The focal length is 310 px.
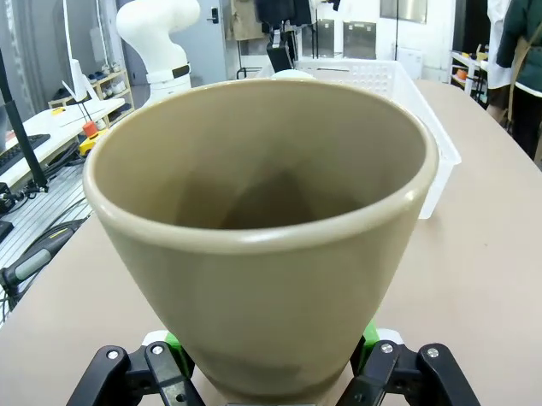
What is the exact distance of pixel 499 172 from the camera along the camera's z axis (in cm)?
34.5

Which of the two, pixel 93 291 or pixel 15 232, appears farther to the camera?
pixel 15 232

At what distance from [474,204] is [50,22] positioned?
345.8 centimetres

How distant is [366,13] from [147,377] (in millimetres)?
3965

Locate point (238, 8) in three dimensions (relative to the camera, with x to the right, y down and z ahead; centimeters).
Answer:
(-39.2, -232.3, 320.5)

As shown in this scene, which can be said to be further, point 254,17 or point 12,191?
point 254,17

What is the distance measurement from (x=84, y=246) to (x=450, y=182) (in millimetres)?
411

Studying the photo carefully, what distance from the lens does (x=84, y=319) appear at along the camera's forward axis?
204 millimetres

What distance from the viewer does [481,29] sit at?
2.79m

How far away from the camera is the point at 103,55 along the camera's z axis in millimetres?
2762

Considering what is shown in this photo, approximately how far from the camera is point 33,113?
7.106 ft

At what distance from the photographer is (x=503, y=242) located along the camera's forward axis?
0.794 ft

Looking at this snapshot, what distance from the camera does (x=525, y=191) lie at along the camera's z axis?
30.6 cm

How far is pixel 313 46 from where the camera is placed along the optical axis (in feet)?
11.50

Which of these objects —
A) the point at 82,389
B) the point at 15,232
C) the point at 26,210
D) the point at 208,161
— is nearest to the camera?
the point at 82,389

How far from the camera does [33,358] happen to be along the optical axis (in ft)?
0.55

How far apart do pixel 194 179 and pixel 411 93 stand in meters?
0.34

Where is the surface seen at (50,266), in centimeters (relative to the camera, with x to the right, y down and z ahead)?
(-22.2, 6.1, 25.2)

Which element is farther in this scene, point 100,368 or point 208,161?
point 208,161

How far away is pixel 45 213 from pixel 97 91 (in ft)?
8.16

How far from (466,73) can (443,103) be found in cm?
260.9

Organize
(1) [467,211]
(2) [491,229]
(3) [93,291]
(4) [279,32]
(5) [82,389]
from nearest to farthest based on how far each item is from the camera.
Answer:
(5) [82,389] < (3) [93,291] < (2) [491,229] < (1) [467,211] < (4) [279,32]

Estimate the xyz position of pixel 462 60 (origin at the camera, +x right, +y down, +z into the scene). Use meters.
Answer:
(1.768, -1.346, 2.293)
